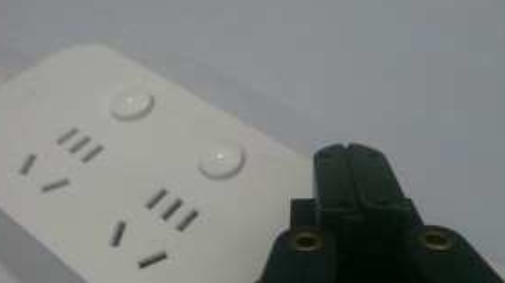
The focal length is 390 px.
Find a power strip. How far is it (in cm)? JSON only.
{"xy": [150, 188], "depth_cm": 11.9}
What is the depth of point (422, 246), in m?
0.069
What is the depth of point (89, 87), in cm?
14.1
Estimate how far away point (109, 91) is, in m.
0.141
